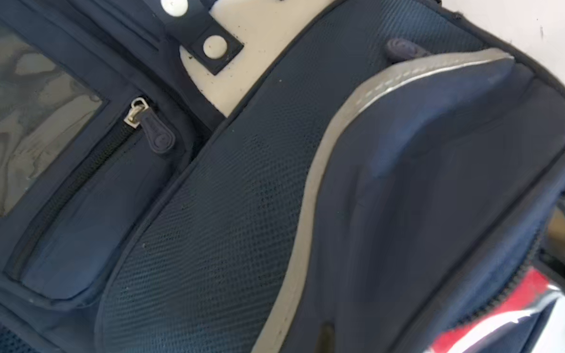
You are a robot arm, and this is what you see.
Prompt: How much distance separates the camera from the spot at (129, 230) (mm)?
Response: About 215 millimetres.

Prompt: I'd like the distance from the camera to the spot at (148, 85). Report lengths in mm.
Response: About 219 millimetres.

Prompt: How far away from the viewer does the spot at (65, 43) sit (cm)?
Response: About 23 centimetres.

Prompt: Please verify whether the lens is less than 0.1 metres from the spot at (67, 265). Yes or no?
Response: No.

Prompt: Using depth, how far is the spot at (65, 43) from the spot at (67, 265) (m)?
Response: About 0.13 metres.

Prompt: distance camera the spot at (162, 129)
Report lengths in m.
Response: About 0.21 metres.

